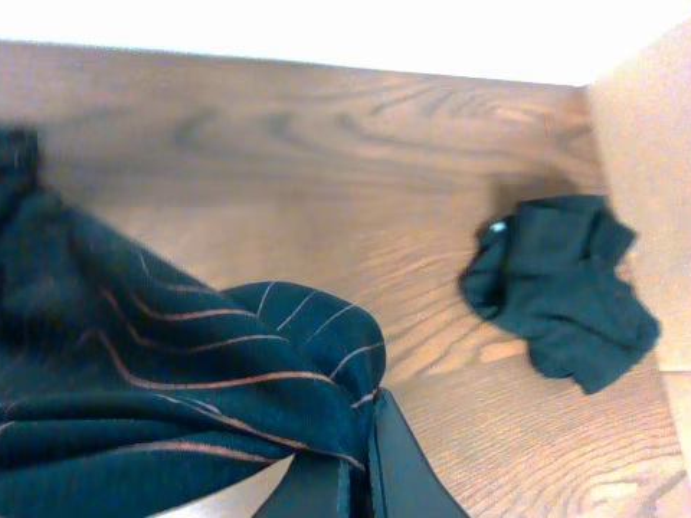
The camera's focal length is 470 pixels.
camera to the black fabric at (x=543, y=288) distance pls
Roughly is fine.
The distance between the lens and the black fabric at (x=543, y=288) is 485mm.
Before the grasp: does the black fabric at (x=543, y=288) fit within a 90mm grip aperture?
No.
